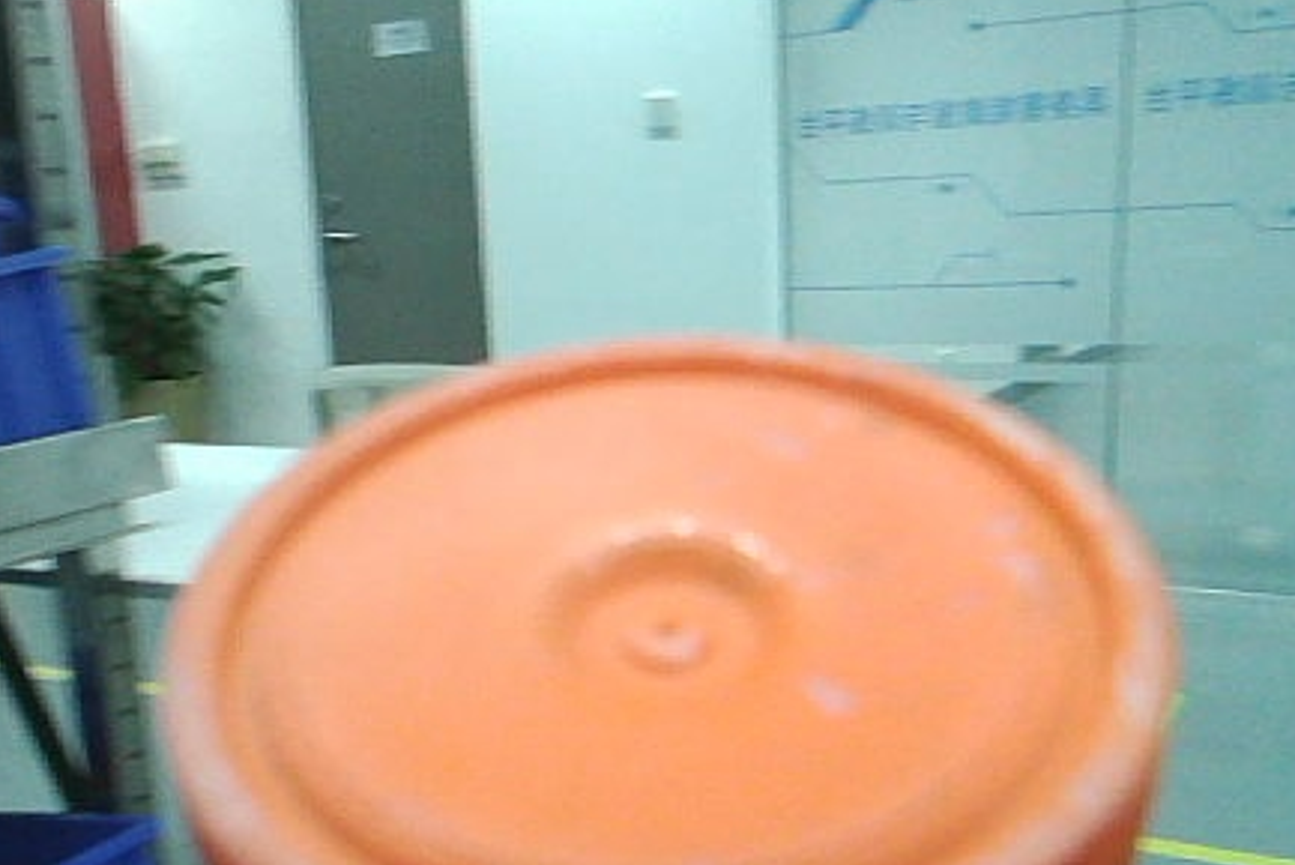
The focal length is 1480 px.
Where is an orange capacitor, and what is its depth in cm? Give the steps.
Location: (671, 710)
Endpoints: (201, 842), (1132, 842)
Size in pixels = 1132 - 201 = 931 px
Actual size ≈ 4.3 cm
Distance = focal length * actual size / size in pixels = 1480 * 4.3 / 931 = 6.8 cm
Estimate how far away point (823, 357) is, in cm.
8.5
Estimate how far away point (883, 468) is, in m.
0.08
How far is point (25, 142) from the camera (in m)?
1.36
